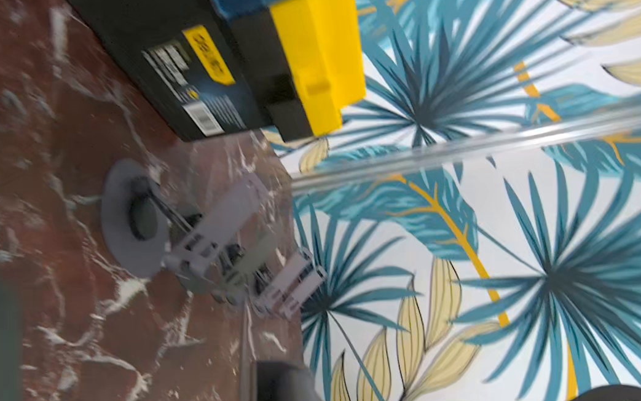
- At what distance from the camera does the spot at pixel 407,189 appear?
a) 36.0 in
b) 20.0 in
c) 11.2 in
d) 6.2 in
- a) 36.0 in
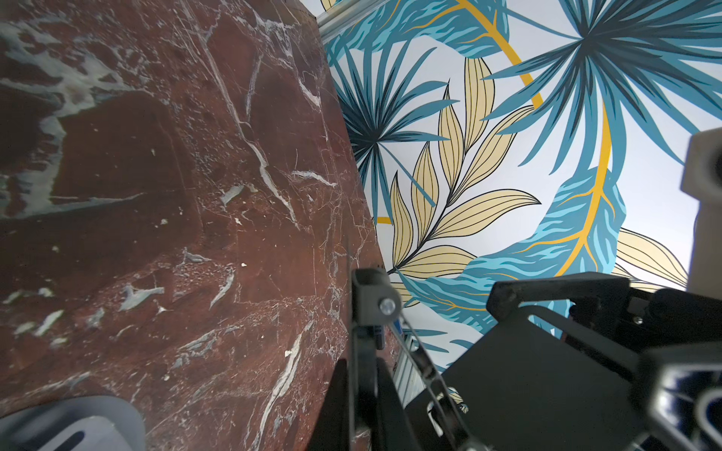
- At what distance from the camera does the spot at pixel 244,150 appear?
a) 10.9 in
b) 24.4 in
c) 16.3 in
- a) 10.9 in
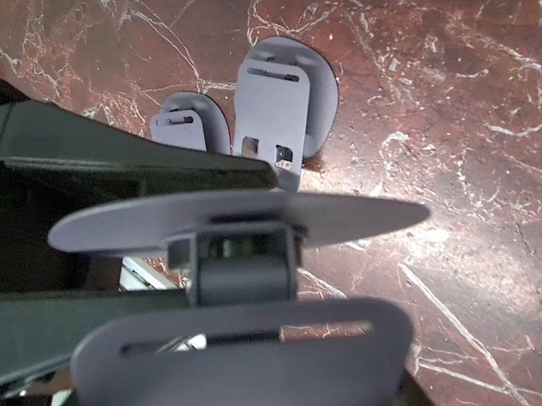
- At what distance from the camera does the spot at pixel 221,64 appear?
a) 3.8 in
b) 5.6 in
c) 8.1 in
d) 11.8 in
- d) 11.8 in
